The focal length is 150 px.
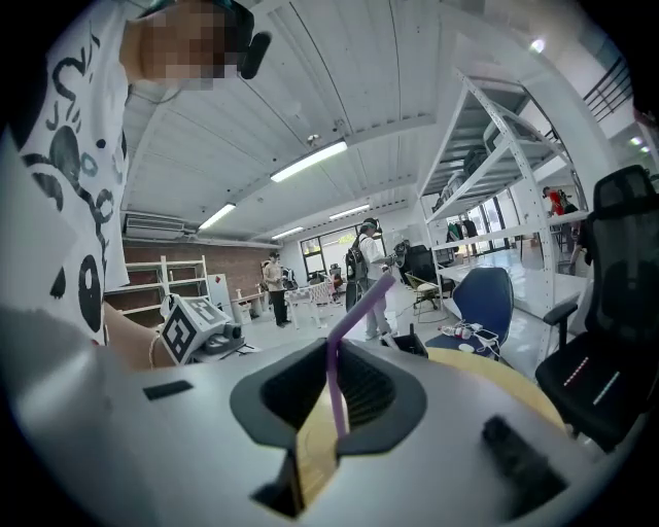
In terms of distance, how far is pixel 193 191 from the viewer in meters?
2.183

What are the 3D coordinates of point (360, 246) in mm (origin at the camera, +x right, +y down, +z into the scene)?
(410, -227, 2144)

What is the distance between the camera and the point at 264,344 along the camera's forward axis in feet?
8.421

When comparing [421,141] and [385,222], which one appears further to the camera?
[385,222]

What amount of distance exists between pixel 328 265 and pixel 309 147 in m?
3.209

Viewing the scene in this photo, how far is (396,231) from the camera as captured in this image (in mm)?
4603

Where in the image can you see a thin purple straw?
(334, 396)

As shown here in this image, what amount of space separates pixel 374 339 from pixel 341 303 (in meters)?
2.240

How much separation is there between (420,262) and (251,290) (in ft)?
17.128

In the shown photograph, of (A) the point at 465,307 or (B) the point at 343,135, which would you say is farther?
(B) the point at 343,135

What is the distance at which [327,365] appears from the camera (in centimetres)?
10.0

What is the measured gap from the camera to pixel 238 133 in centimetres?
147.5

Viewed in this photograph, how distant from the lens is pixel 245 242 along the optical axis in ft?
15.798

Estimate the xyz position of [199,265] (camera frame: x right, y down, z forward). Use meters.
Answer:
(-3.574, 0.063, 3.460)

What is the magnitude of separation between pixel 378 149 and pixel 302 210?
2.642 meters

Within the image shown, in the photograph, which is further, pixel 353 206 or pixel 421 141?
pixel 353 206

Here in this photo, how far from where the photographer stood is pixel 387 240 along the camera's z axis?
4706mm

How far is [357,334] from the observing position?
7.777 ft
